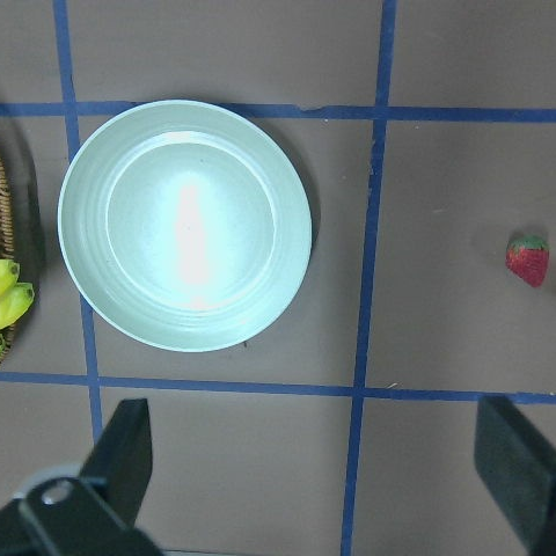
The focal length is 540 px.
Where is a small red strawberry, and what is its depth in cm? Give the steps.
Location: (527, 254)
Endpoints: (527, 235), (527, 283)
Size in the image = 283 − 235 = 48 px
True size ≈ 3.7 cm
Depth = focal length × true size / size in the image = 540 × 3.7 / 48 = 41.6 cm
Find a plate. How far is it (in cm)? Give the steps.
Location: (185, 213)
Endpoints: (58, 225), (311, 225)
Size in the image = 311 − 58 = 253 px
True size ≈ 19.6 cm
Depth = focal length × true size / size in the image = 540 × 19.6 / 253 = 41.8 cm
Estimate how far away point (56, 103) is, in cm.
41.9
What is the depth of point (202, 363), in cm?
48.1
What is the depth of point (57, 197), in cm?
44.1
